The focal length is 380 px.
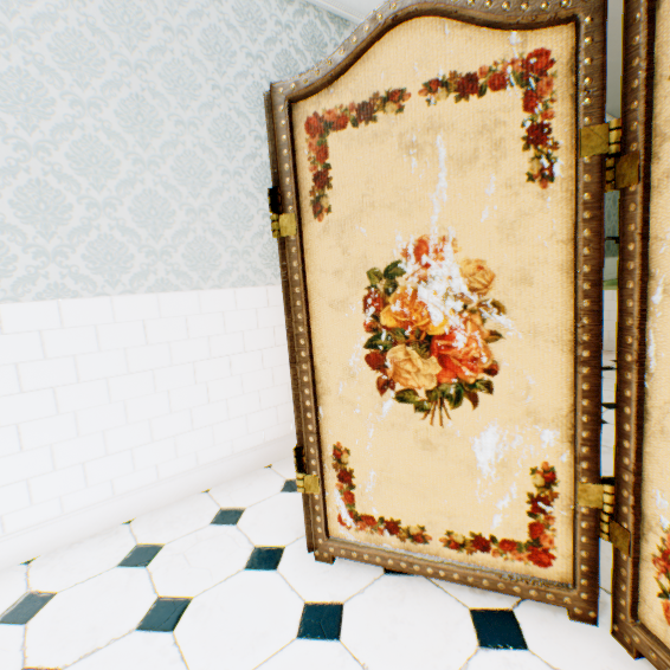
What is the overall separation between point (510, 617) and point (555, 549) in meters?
0.28

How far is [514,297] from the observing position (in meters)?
1.18

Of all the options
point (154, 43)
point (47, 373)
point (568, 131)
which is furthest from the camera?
point (154, 43)

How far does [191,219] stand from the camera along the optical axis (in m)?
2.10

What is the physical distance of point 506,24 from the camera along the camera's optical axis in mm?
1063

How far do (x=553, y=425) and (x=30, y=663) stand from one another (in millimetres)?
1857

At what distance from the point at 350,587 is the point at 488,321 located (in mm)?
1116

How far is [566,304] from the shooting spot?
1.13 meters

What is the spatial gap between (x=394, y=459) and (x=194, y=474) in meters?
1.34

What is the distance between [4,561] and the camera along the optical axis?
169 centimetres

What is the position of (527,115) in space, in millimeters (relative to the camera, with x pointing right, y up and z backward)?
(553, 632, -1091)

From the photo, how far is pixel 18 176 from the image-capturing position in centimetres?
164

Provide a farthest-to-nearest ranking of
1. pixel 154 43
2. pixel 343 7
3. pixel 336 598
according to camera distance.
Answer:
pixel 343 7, pixel 154 43, pixel 336 598

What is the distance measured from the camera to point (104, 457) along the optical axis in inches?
75.3

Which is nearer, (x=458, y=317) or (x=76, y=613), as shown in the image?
(x=458, y=317)

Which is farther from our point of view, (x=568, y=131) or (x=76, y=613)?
(x=76, y=613)

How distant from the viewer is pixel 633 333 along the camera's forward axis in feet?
3.31

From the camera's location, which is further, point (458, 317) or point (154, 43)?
point (154, 43)

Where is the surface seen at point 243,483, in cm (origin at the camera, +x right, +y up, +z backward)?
(-55, -89, -228)

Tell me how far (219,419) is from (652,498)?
6.52 ft

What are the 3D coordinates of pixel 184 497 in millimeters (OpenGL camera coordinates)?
(-862, -928, -2160)

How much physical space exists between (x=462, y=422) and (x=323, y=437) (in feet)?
1.76

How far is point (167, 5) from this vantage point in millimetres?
1959
